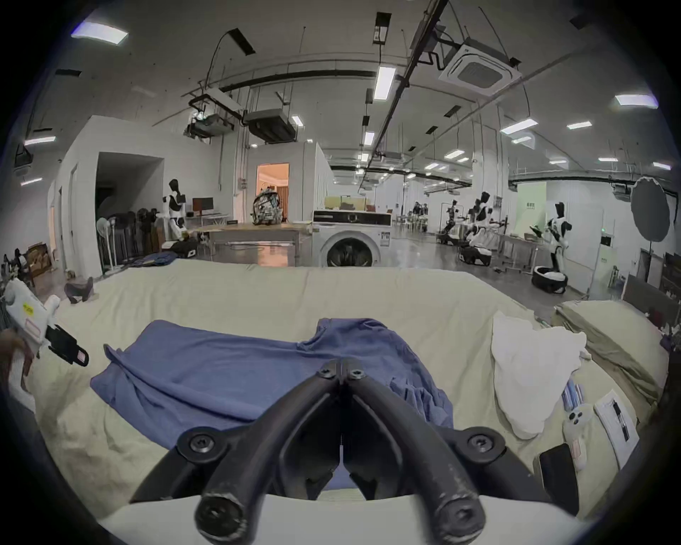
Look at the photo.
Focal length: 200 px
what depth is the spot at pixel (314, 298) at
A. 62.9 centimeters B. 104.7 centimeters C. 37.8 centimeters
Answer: A. 62.9 centimeters
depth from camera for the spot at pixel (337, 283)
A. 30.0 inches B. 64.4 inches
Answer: A. 30.0 inches
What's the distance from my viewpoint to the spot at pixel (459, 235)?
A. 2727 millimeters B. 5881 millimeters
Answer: B. 5881 millimeters
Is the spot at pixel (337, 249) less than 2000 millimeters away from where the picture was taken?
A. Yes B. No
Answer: A. Yes
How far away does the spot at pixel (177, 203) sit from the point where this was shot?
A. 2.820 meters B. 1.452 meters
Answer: A. 2.820 meters
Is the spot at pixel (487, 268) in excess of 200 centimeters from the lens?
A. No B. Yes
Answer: B. Yes
